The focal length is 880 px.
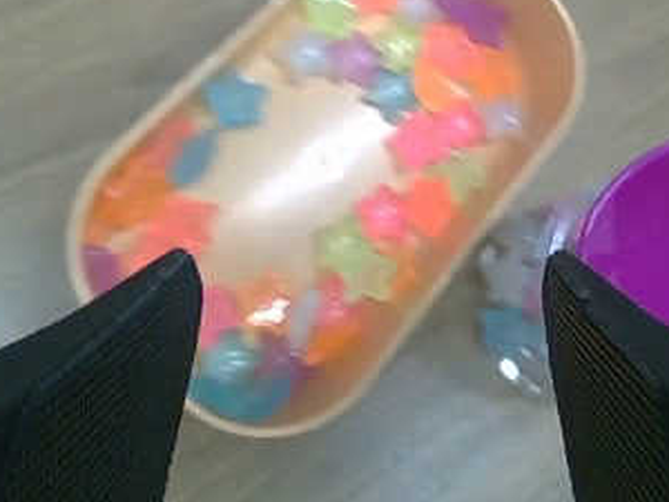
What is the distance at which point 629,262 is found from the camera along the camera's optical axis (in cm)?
19.3

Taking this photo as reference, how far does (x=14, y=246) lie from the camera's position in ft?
0.936

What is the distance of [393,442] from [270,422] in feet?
0.185

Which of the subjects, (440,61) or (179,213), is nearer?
(179,213)

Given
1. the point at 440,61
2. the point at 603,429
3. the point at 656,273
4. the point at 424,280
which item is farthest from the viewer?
the point at 440,61

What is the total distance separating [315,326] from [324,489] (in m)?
0.056

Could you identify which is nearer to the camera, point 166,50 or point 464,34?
point 166,50

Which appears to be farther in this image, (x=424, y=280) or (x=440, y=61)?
(x=440, y=61)

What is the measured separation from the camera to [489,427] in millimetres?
328

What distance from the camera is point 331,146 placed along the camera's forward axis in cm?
31.4

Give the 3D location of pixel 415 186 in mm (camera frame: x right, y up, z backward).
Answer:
(30, 24, -319)

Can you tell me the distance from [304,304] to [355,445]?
0.053 metres

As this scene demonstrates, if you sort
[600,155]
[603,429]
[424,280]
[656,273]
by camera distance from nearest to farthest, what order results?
[603,429], [656,273], [424,280], [600,155]

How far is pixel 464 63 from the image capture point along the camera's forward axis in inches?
12.91

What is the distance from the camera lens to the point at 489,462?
1.071 feet

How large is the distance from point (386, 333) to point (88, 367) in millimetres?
187

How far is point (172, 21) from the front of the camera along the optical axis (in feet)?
1.008

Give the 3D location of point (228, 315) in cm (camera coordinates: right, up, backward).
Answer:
(-3.5, -2.1, -29.7)

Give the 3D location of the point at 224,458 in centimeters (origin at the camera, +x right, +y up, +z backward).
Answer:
(-3.6, -6.7, -29.8)

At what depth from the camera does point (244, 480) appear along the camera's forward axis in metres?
0.300

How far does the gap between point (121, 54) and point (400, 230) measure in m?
0.115

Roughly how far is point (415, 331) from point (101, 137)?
13.0cm

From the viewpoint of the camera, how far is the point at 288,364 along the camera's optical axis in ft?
0.987
